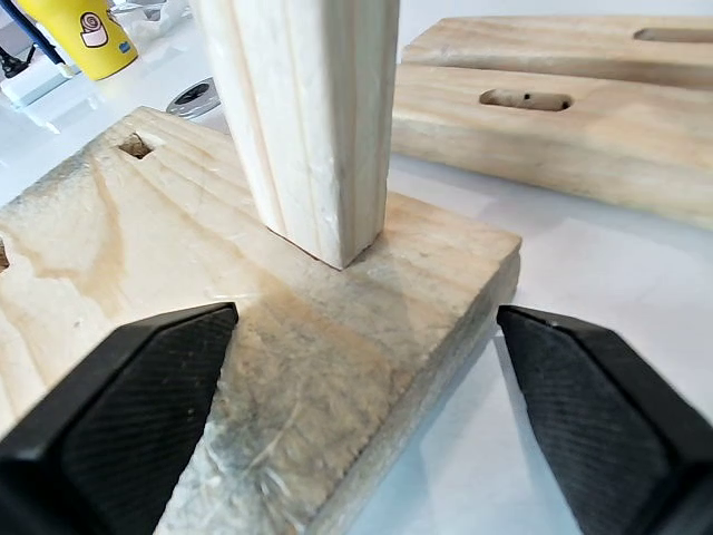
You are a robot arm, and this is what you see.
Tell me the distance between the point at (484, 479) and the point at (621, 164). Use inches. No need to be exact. 5 inches
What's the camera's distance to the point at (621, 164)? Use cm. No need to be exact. 12 centimeters
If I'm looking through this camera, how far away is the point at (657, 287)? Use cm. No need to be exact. 11 centimeters
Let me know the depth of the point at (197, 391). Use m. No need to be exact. 0.08 meters
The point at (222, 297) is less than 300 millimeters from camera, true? yes
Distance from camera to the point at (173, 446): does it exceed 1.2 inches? yes
